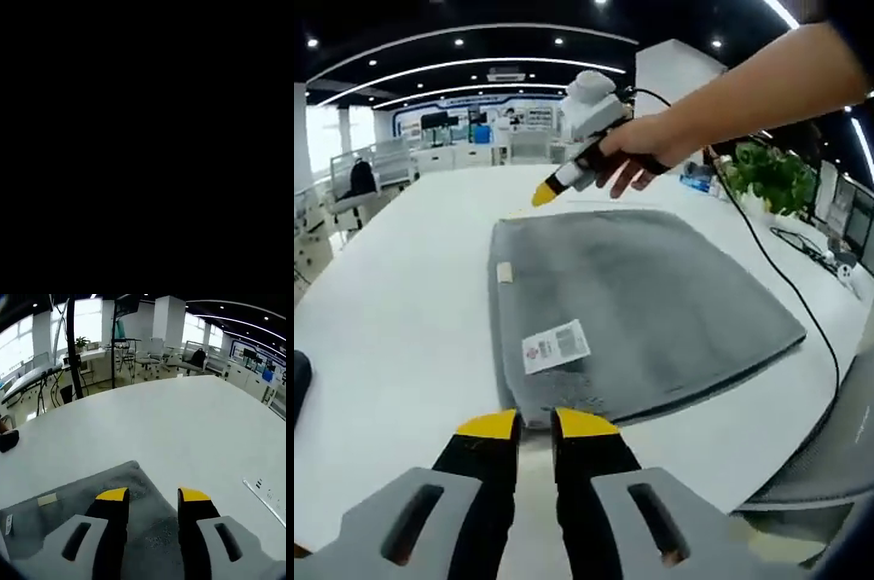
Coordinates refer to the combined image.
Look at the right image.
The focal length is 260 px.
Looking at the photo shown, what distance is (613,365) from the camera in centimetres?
19.3

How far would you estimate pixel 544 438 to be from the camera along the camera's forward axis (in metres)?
0.138

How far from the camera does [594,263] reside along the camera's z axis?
1.057 feet

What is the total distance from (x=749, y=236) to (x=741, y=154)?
0.490 metres

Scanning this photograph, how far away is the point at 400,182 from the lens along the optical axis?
1.961 m

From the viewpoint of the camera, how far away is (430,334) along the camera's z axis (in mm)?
190

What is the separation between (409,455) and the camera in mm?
105

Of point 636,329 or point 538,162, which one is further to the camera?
point 538,162

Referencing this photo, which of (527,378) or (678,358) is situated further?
(678,358)

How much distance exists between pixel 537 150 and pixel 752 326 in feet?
9.051

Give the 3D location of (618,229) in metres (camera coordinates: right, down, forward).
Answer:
(0.061, -0.104, 0.431)

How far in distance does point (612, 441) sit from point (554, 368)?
0.107m

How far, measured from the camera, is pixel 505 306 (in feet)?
0.766

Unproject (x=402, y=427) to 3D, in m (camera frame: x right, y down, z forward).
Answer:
(-0.116, 0.092, 0.119)

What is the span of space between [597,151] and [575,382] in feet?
0.836

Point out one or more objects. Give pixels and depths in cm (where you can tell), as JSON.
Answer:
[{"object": "black cable", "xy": [776, 271]}, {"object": "white label", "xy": [555, 347], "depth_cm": 19.7}, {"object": "potted plant", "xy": [767, 182]}, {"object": "white table", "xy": [398, 302], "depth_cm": 21.5}, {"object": "grey towel", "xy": [652, 302], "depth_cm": 26.6}]

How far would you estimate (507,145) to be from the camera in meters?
2.336

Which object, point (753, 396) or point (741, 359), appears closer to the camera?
point (753, 396)
